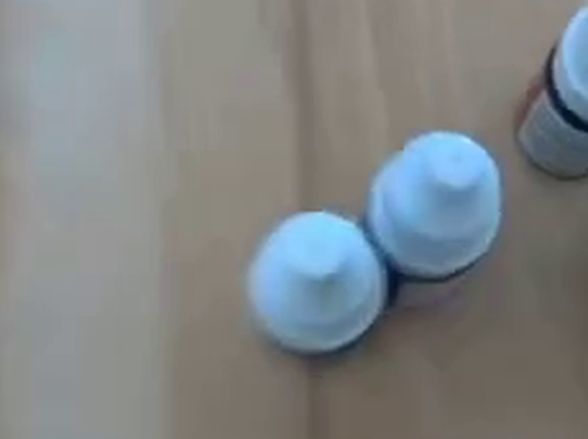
> Does nudging the white cap at pixel (315,284) on its right side, as the camera sees it, move it closer or farther, relative to the white-capped bottle at pixel (435,192)?
Farther.
> If this picture were rotated 180 degrees, would the white cap at pixel (315,284) end up to the right or left of the white-capped bottle at pixel (435,192)?
Right.
